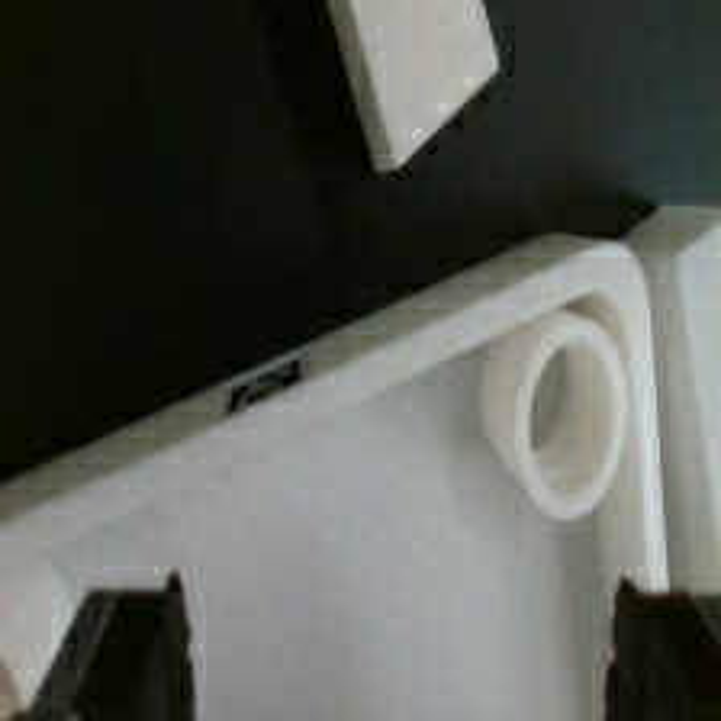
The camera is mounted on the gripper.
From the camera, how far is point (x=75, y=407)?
Around 5.9 inches.
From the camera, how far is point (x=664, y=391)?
Around 6.4 inches.
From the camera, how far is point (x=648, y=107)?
Around 6.6 inches.
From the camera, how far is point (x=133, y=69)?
Around 5.7 inches.
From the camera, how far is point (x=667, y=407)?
Around 6.5 inches.
